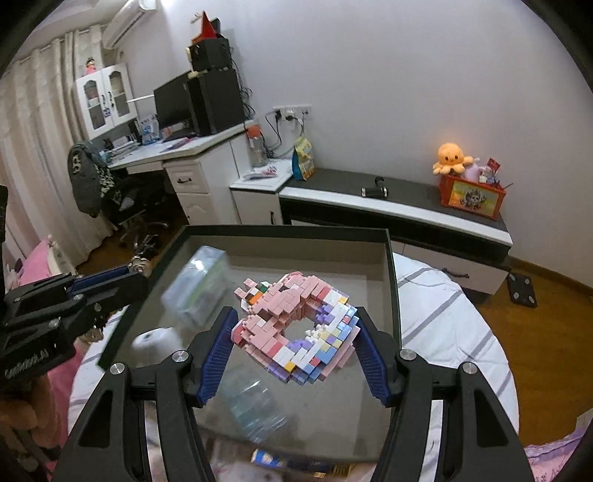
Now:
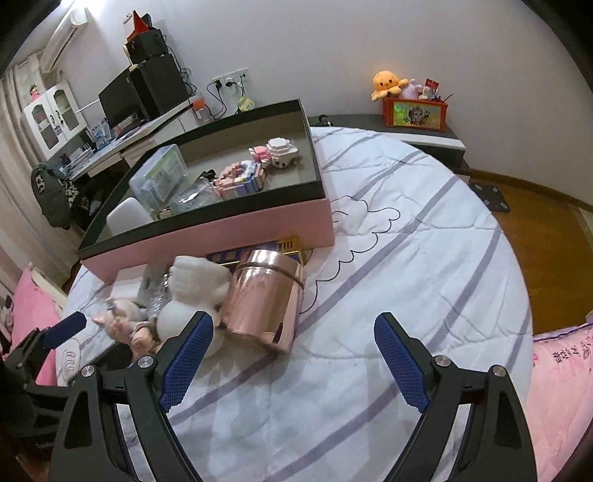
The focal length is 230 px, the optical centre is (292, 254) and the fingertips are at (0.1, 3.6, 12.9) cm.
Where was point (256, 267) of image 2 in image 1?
out of view
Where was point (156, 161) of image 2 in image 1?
[197, 280]
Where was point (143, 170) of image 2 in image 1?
[182, 284]
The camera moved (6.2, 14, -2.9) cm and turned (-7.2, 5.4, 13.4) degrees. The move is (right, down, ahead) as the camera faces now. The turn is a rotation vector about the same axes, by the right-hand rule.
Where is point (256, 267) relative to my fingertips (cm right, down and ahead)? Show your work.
Match in image 1: out of view, so can't triangulate
Depth ≈ 12.9 cm
Right of the camera = (x - centre x) · depth / focal length = (256 - 292) · 12.9 / 230 = -2.0 cm
Down from the camera = (y - centre y) · depth / focal length = (267 - 254) · 12.9 / 230 = 0.7 cm
Offset = (right, down, depth) - fingertips = (-2.0, 0.7, 12.9) - (0.1, 3.6, 12.9) = (-2.1, -2.9, 0.0) cm
Between the fingers? no
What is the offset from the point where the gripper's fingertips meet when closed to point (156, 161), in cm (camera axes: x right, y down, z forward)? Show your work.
Match in image 1: (197, 280)
Lens distortion: too large to triangulate
Depth ≈ 23.9 cm
Right of the camera ≈ -17.5 cm
Down from the camera ≈ -11.9 cm
Offset = (right, down, depth) - fingertips = (-17.5, -11.9, 23.9) - (0.1, 3.6, 12.9) = (-17.6, -15.5, 11.0) cm
Between the fingers? no
